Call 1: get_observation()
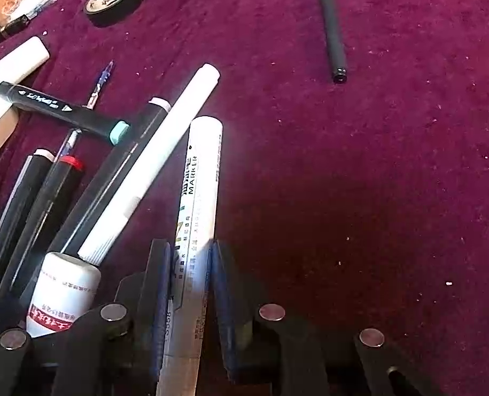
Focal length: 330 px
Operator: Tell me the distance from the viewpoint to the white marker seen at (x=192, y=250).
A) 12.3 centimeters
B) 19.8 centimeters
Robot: A)
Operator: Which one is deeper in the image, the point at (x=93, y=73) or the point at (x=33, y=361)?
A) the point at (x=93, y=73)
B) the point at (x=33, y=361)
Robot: A)
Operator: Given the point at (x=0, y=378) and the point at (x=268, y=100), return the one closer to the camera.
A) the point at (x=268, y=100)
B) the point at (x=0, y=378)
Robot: B)
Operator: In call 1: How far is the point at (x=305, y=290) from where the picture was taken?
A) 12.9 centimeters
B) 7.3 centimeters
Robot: A)
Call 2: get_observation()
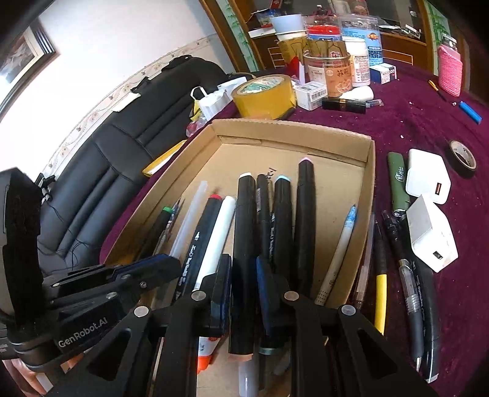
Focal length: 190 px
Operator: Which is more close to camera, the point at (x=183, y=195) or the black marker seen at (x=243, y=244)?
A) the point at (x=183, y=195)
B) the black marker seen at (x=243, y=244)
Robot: B)
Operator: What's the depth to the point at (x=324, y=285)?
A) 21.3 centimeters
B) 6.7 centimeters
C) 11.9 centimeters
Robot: C)
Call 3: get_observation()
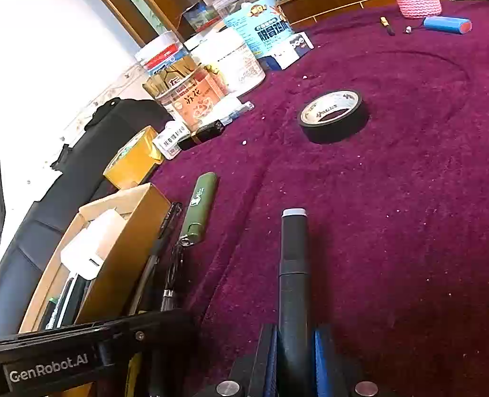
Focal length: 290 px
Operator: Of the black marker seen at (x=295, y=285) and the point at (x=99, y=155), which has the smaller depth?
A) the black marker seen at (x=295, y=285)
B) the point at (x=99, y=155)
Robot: A)
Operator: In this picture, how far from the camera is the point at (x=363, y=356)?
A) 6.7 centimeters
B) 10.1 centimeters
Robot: B)
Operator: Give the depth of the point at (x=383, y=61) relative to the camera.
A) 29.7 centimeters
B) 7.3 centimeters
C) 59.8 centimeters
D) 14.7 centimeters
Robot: A)
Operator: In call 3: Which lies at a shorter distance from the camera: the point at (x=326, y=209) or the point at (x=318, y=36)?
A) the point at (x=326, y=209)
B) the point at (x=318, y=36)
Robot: A)
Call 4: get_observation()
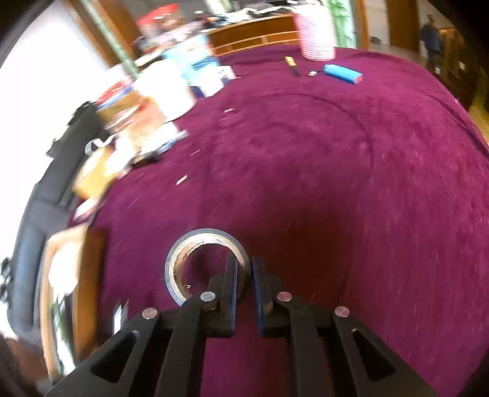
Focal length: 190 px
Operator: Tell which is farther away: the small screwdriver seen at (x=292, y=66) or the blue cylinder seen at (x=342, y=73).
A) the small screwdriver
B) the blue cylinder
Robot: A)
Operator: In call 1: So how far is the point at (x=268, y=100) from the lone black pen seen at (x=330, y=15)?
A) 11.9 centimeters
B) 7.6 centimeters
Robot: B)
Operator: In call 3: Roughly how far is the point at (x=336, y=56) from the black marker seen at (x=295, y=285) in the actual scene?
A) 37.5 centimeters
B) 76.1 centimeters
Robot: A)
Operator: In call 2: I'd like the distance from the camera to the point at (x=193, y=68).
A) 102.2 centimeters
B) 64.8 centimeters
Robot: A)
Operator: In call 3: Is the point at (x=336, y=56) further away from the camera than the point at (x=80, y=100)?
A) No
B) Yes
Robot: A)
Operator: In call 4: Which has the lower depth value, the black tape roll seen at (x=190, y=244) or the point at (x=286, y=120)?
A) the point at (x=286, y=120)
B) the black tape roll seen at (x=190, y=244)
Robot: B)
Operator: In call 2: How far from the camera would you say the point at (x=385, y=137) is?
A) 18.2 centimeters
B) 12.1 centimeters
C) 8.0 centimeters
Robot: A)
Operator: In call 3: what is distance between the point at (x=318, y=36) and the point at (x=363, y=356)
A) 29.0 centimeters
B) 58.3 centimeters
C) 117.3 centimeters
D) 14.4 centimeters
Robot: B)
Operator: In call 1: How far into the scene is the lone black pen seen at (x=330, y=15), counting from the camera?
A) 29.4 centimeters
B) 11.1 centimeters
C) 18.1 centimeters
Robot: C)
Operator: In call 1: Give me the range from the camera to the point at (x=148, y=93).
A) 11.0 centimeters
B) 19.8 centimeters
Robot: B)
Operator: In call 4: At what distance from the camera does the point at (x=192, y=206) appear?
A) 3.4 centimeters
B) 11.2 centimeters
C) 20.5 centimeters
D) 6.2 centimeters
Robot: C)
